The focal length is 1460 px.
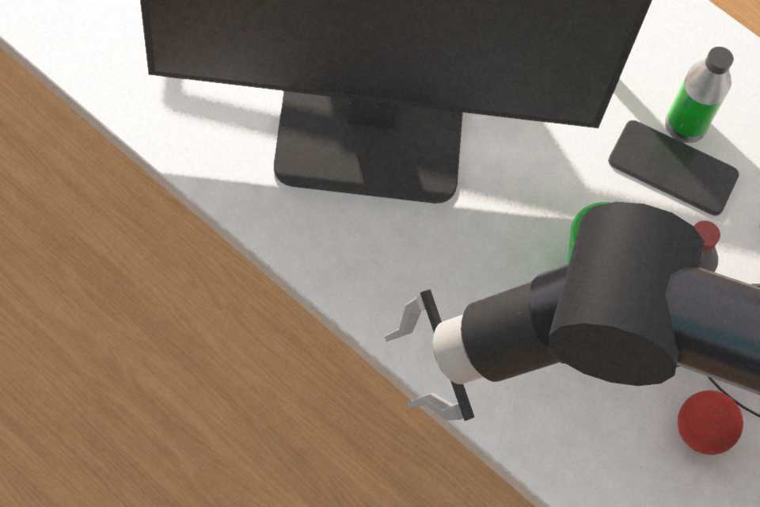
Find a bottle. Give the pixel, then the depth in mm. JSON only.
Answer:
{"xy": [700, 96], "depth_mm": 1708}

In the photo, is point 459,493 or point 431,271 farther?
point 459,493

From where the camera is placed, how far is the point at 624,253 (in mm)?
1166

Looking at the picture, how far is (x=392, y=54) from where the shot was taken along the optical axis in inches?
63.04

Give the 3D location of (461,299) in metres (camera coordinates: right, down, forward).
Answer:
(0.094, 0.053, 1.682)

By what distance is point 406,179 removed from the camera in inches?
68.24

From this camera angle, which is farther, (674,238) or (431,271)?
(431,271)

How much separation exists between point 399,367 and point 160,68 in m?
0.436

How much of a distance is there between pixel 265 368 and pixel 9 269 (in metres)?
0.467

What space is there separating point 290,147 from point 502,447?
0.436 metres

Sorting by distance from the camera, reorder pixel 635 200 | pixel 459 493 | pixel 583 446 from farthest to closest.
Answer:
pixel 459 493 → pixel 635 200 → pixel 583 446

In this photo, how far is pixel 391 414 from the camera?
2.404 m

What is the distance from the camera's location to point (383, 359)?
1.642m

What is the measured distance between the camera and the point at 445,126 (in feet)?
5.805

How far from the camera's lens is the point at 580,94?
64.57 inches

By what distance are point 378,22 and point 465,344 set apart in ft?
1.458

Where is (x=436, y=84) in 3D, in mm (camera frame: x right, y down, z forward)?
(64, -191, 1647)

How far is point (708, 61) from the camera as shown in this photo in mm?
1676
